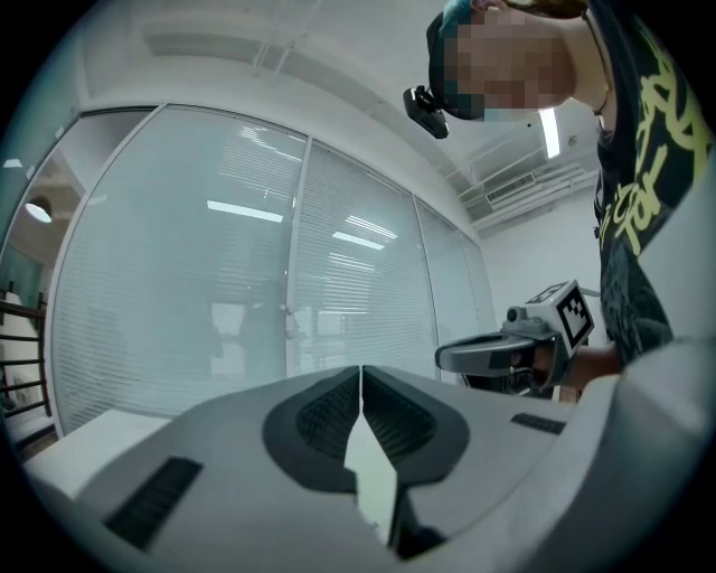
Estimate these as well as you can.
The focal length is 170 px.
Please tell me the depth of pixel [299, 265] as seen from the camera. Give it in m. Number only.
0.667
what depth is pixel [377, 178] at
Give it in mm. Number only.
1116
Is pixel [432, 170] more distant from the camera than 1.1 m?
Yes.
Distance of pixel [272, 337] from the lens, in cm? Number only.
55.8
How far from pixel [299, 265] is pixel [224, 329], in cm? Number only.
36.9
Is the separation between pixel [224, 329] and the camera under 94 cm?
Yes.
